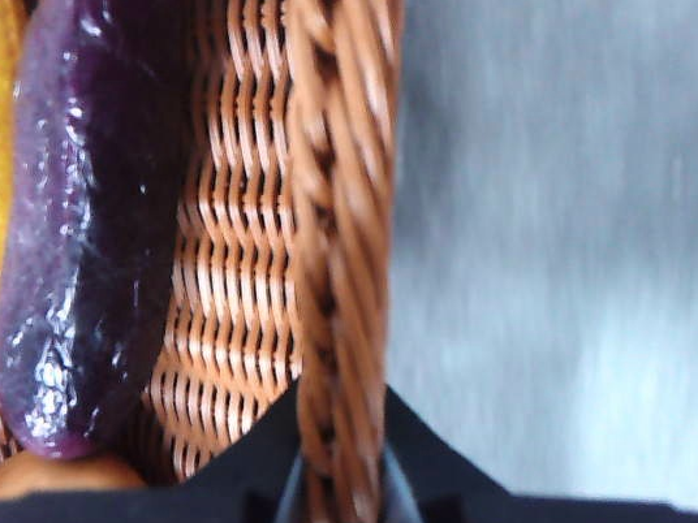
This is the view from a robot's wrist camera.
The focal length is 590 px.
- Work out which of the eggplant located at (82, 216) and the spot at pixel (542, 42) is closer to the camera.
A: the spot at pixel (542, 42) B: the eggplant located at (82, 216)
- B
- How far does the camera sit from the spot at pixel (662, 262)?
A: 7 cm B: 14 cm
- B
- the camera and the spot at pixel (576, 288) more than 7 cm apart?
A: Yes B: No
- A
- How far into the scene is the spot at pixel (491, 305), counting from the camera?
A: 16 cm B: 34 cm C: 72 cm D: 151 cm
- A
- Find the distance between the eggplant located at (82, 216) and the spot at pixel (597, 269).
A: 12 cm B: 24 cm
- A
